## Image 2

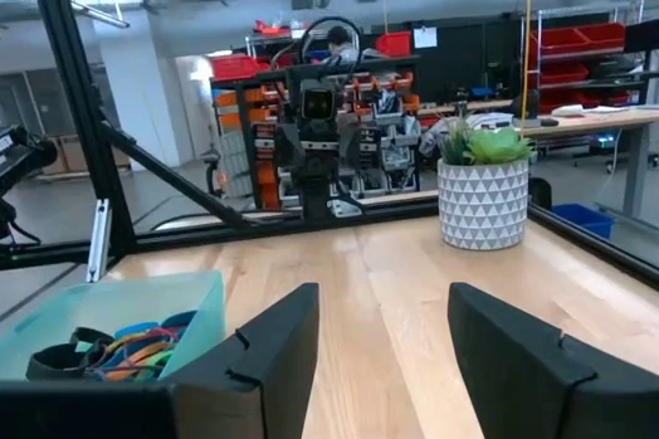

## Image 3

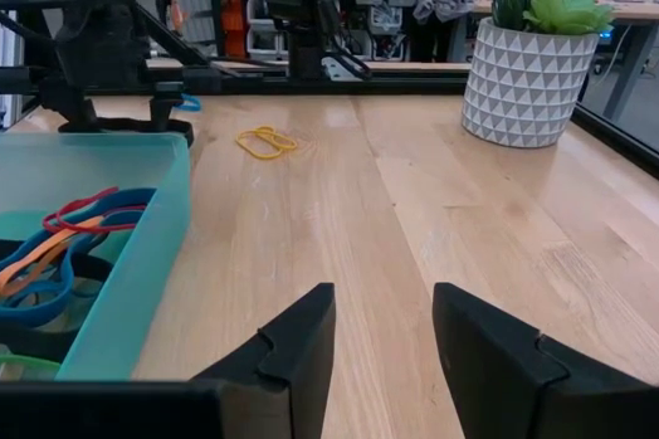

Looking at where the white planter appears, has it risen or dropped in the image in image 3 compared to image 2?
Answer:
risen
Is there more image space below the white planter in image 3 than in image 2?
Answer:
yes
